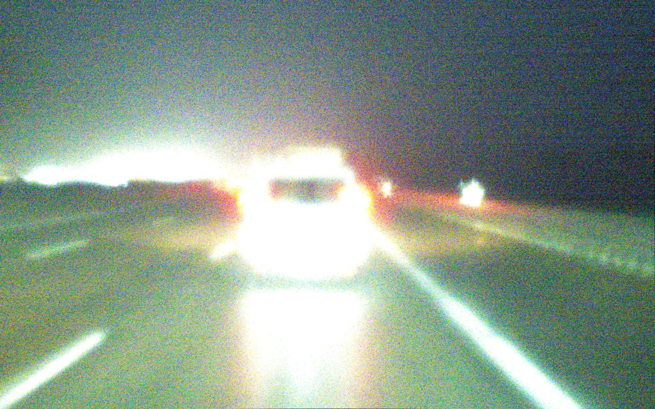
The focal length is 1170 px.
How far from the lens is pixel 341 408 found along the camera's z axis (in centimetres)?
814

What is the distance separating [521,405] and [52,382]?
3609mm

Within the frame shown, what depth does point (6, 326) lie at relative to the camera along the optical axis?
12.5m

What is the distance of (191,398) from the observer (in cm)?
832

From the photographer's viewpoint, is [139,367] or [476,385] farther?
[139,367]

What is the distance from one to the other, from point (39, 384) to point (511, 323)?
6043 millimetres

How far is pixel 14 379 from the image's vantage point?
9058 mm

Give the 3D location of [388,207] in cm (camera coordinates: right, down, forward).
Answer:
(86, 10, 1587)

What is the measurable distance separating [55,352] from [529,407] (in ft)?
14.5

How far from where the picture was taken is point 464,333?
40.3 feet

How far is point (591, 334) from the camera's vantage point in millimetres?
12616

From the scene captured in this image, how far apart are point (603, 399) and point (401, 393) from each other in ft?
4.86

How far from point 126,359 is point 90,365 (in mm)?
375

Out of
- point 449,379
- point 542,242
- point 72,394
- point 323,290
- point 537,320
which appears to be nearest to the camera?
point 72,394

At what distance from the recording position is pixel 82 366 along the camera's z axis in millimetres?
9987

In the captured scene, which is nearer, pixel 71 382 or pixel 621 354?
pixel 71 382

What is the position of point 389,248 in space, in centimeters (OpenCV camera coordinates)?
(86, 65, 1576)

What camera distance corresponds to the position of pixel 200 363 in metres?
9.83

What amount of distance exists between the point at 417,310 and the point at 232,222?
307 cm

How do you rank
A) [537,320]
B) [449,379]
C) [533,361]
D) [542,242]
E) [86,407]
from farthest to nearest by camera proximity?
[542,242] > [537,320] > [533,361] > [449,379] > [86,407]

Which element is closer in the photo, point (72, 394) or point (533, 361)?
point (72, 394)

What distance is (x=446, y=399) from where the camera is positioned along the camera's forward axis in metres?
8.39

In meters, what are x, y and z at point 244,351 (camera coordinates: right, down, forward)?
(-0.75, 1.40, 10.82)
